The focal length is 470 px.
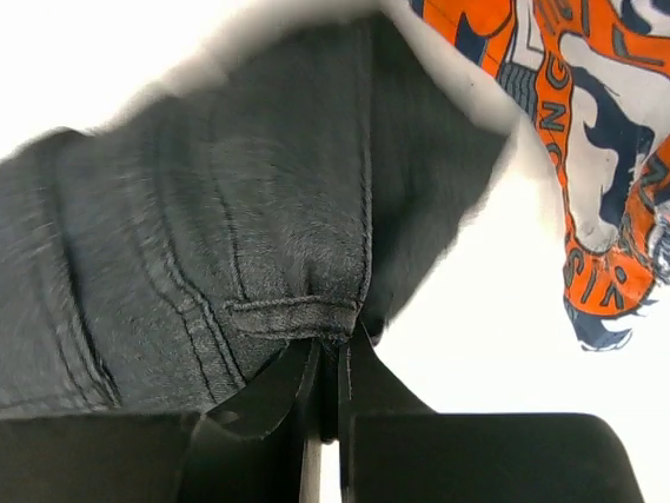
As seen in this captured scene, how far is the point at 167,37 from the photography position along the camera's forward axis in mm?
324

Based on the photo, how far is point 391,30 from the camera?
0.951 feet

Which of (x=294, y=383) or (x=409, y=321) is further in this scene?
(x=409, y=321)

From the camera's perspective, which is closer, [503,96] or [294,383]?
[294,383]

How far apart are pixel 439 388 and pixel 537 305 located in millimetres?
85

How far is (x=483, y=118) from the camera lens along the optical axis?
29.1cm

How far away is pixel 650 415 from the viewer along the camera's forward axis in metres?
0.288

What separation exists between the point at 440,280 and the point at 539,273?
2.48 inches

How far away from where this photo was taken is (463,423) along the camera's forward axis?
0.032m

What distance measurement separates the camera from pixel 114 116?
1.099 ft

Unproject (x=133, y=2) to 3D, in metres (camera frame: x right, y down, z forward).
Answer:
(-0.138, -0.170, 0.327)

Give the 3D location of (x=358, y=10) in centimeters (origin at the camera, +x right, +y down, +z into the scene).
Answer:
(1.5, -15.3, 29.7)

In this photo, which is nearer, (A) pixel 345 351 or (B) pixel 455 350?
(A) pixel 345 351

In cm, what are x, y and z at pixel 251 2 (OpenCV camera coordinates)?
(-5.5, -16.4, 31.2)

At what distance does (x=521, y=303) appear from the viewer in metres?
0.297

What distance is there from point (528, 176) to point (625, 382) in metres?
0.148

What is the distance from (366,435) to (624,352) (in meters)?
0.319

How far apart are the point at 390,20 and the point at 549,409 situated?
271 mm

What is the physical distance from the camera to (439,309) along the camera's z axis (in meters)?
0.307

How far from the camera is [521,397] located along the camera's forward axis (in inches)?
11.85
